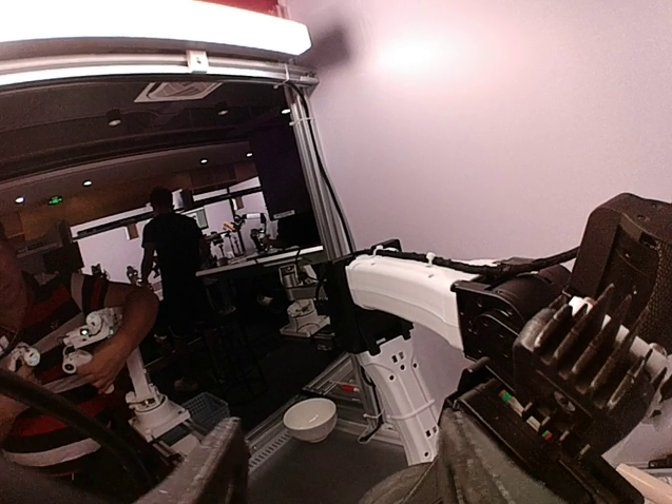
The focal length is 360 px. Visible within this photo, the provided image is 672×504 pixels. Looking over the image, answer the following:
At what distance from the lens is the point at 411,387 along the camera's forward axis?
40.6 centimetres

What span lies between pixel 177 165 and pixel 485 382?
4211mm

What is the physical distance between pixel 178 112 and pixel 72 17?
13.191 ft

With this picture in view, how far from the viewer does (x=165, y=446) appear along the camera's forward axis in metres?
0.756

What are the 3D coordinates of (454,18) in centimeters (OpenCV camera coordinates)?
(17.2, -34.1, 42.9)

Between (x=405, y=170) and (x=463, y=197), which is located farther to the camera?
(x=405, y=170)

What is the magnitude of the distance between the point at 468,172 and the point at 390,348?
0.910 feet

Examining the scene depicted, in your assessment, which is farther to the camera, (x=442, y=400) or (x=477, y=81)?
(x=442, y=400)

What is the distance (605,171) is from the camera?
37.3 cm

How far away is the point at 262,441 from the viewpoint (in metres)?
0.755

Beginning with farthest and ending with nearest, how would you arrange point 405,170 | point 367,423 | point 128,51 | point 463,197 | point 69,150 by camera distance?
1. point 69,150
2. point 367,423
3. point 405,170
4. point 463,197
5. point 128,51

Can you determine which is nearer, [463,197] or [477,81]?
[477,81]

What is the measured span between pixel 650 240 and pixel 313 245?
72.6 centimetres

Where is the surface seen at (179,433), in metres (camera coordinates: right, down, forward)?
(-0.420, 0.490, 0.821)

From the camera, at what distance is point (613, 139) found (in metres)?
0.355

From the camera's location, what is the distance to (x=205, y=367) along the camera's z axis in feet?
9.077

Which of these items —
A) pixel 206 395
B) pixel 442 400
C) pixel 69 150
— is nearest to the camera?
pixel 442 400

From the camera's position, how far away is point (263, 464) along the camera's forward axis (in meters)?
0.671

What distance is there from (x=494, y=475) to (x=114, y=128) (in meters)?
4.394

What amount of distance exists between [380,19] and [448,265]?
0.438 metres

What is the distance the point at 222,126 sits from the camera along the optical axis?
391.2cm

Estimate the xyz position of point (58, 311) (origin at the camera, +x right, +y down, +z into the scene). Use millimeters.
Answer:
(-746, 161, 758)

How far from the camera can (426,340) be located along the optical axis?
2.019 feet
